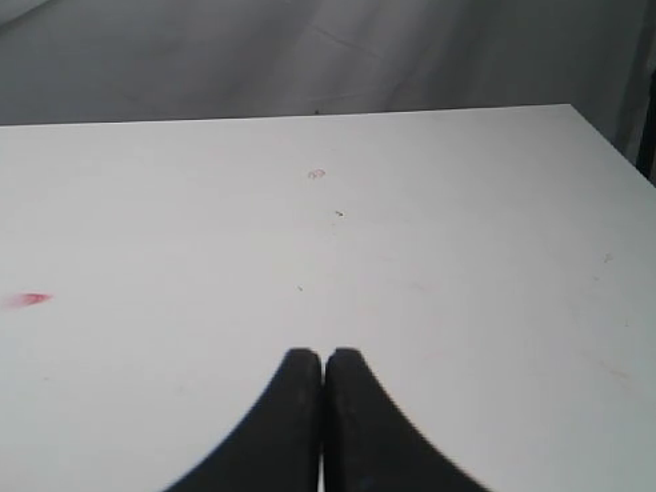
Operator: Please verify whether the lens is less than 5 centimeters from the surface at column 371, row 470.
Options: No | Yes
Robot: No
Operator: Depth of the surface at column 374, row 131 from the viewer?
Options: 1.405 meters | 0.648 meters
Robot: 0.648 meters
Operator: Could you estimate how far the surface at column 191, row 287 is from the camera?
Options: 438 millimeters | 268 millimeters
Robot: 438 millimeters
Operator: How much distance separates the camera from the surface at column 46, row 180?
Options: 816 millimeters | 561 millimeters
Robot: 561 millimeters
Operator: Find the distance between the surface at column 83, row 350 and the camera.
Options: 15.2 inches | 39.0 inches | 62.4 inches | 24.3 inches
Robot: 15.2 inches
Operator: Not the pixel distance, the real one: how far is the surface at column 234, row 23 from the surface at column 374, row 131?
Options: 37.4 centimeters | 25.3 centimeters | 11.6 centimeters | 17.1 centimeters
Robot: 37.4 centimeters
